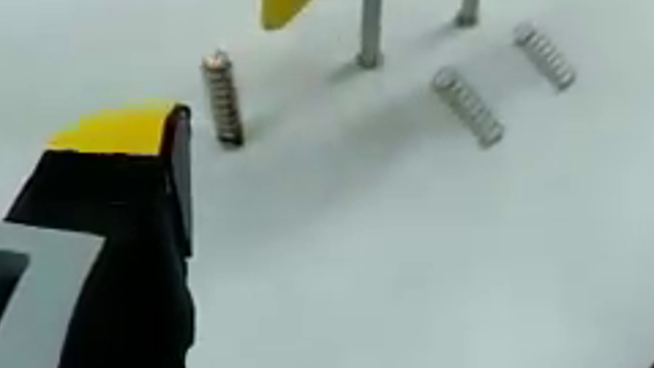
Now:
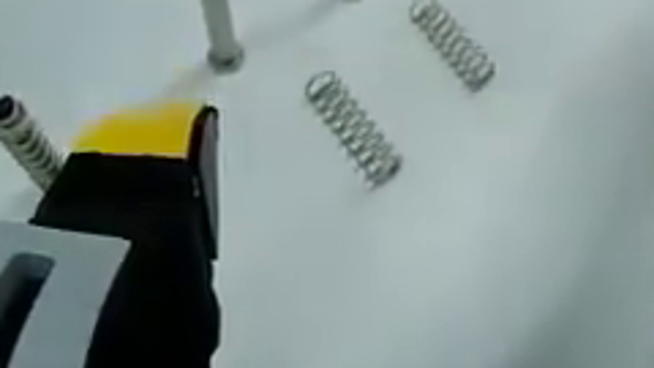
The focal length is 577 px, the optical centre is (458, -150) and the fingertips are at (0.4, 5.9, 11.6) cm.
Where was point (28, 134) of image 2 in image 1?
[230, 93]
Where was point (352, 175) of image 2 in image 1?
[465, 141]
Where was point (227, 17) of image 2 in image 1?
[377, 28]
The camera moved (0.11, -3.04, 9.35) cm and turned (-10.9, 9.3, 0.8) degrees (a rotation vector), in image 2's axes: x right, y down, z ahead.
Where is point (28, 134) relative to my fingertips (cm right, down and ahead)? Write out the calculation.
Match in image 1: (230, 93)
Lens distortion: too large to triangulate
Estimated depth ~ 13.4 cm
Right of the camera ~ -14.3 cm
Down from the camera ~ 9.5 cm
Offset = (right, down, depth) - fingertips = (-14.3, 9.5, 13.4) - (0.4, 5.9, 11.6) = (-14.7, 3.6, 1.8) cm
Would the fingertips close on that exact spot? no
